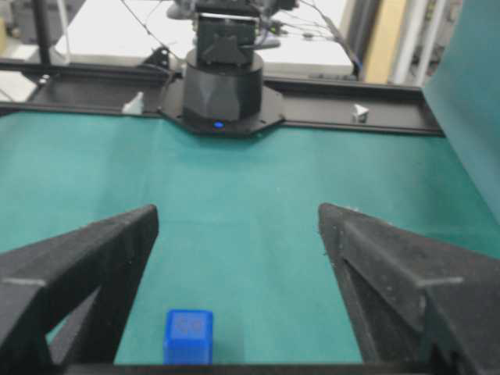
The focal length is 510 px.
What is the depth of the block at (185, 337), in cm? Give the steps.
Physical size ≈ 3.7 cm
Edge pixels: (164, 337), (212, 337)
Apparent size = 212 - 164 = 48 px
Depth = focal length × physical size / apparent size = 510 × 3.7 / 48 = 39.3 cm
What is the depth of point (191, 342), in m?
0.39
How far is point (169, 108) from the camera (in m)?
0.75
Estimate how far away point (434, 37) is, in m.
1.78
